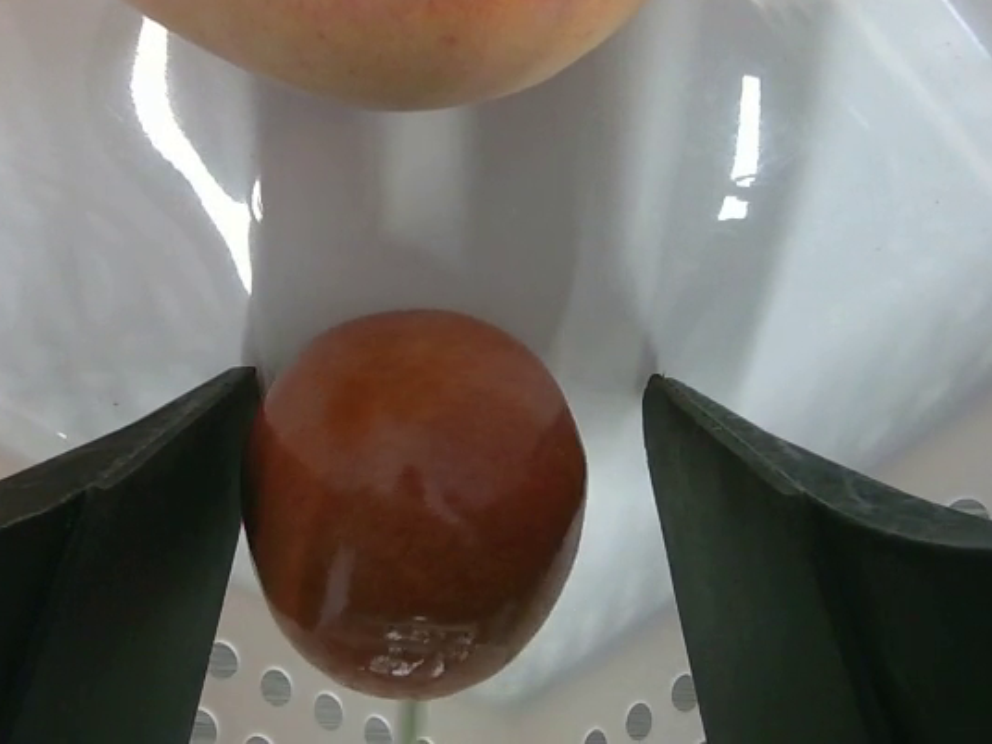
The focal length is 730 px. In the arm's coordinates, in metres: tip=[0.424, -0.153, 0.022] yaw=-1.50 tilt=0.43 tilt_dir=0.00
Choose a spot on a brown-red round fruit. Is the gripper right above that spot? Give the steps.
Brown-red round fruit: at (413, 493)
Where the gripper would land: (450, 385)
Offset right in the image ≈ -0.006 m
Offset up in the image ≈ 0.011 m, after correcting for the viewing angle (in raw pixels, the point is below the landing spot)
Image right, in the arm's axes = (cos(yaw), sin(yaw)) = (cos(-1.50), sin(-1.50)) = (0.071, -0.997)
Image up, in the arm's axes = (-sin(yaw), cos(yaw)) = (0.997, 0.071)
Move = offset right · image right + offset up · image up = -0.006 · (0.071, -0.997) + 0.011 · (0.997, 0.071) = (0.011, 0.007) m
Goal = tip + move = (0.424, -0.153) + (0.011, 0.007) = (0.435, -0.146) m
Length of the move = √(0.011² + 0.007²) = 0.013 m
Lined up (within 0.02 m)? 0.013 < 0.02, so yes
